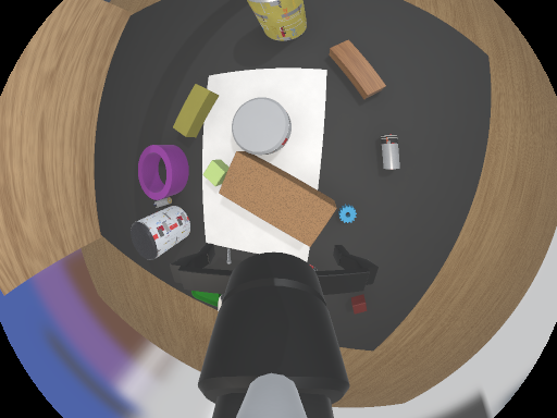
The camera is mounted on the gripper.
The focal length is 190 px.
* **depth reading for the block at pixel (195, 111):** 25 centimetres
* **camera-to-gear at pixel (345, 211) distance:** 27 centimetres
* **farthest of the cube at pixel (215, 172) and the can at pixel (261, 126):** the cube
